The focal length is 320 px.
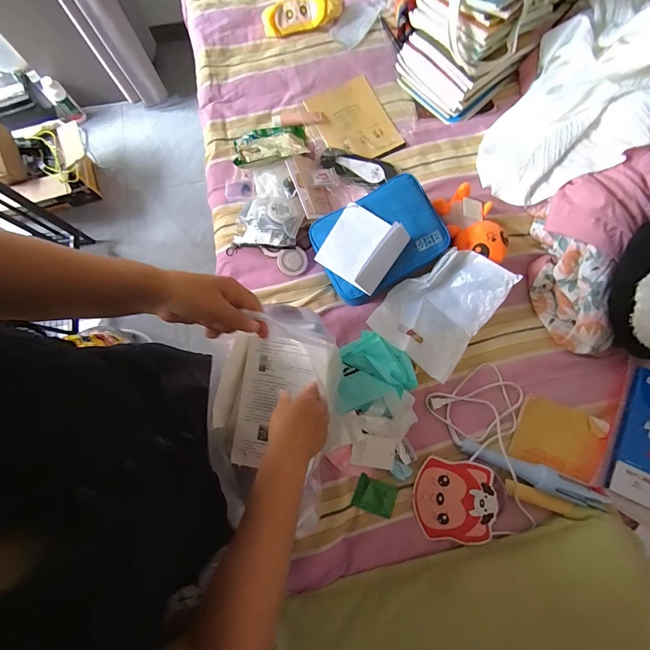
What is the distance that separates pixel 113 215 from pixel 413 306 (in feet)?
4.110

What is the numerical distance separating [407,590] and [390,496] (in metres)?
0.159

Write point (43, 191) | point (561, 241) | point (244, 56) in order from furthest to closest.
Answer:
point (43, 191), point (244, 56), point (561, 241)

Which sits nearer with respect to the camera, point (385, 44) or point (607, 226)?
point (607, 226)

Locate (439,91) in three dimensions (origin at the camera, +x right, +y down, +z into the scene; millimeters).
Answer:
(282, -574, 790)

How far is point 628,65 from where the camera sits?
0.705m

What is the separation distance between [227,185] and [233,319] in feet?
1.780

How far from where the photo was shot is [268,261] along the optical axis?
746 mm

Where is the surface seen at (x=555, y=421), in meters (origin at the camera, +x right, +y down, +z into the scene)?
(0.496, 0.207, 0.692)

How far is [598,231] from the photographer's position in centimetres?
66.9

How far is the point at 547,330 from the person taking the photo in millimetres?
723

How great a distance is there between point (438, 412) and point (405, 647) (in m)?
0.404

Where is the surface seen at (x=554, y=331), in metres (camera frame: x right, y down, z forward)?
(0.510, 0.014, 0.715)

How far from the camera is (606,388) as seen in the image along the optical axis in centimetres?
70.3

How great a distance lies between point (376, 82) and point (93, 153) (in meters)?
1.190

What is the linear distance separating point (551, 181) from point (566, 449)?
23.14 inches

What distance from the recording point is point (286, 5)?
2.573 ft

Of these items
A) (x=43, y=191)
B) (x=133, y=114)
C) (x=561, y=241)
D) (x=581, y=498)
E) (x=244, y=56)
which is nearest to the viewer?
(x=581, y=498)

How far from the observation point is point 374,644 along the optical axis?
559mm

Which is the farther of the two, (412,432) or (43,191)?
(43,191)

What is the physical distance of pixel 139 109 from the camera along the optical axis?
4.337 feet

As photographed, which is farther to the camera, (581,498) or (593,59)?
(593,59)

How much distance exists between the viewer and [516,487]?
0.643 meters
